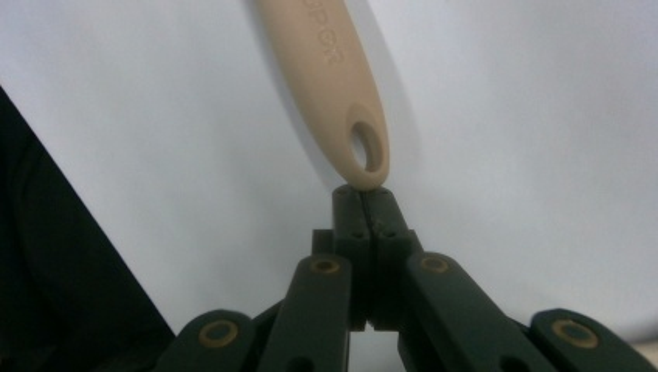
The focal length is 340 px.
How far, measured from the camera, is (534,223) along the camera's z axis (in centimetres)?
11.9

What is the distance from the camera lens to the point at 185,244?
12.5 centimetres

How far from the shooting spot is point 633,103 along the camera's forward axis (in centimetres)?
11.0

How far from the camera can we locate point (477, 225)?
0.120 meters

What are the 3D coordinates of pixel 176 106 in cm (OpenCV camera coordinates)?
(-5.2, -2.7, 11.5)

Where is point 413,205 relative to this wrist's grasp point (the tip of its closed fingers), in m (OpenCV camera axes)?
(0.021, 0.000, 0.007)

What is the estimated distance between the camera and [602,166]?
0.376 feet

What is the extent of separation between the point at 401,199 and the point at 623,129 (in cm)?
7.7

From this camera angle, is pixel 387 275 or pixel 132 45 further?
pixel 132 45

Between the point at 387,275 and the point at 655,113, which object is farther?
the point at 655,113

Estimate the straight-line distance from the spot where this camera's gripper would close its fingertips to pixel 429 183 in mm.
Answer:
28

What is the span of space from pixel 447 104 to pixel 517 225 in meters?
0.050

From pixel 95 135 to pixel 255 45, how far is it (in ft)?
0.213

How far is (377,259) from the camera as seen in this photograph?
7.4cm

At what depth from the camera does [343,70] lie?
0.263 ft

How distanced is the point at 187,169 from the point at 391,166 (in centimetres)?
7.2

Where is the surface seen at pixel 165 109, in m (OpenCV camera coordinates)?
(-0.056, -0.026, 0.115)

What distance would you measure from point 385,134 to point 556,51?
6.9 cm

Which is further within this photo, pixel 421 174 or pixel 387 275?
pixel 421 174

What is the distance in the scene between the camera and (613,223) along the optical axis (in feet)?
0.388

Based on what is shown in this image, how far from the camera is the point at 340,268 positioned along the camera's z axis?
0.222ft

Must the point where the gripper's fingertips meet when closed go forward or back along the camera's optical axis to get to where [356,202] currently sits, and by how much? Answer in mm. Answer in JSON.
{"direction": "back", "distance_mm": 25}

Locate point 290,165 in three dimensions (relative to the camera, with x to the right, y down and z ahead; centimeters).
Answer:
(-1.3, -0.7, 11.8)

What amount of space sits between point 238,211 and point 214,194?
0.010 meters

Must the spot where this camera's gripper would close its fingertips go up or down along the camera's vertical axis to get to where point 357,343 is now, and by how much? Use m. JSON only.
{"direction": "down", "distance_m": 0.054}
